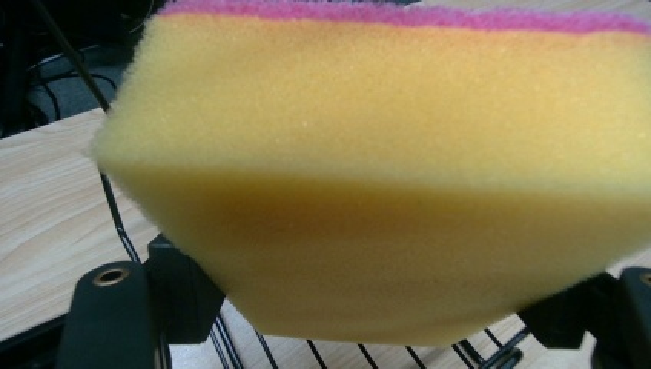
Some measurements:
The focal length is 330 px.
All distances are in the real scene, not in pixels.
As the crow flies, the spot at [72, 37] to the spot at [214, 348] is 65.2 inches.
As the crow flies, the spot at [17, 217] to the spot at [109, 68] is 56.1 inches.
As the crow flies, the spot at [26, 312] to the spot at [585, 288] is 10.1 inches.
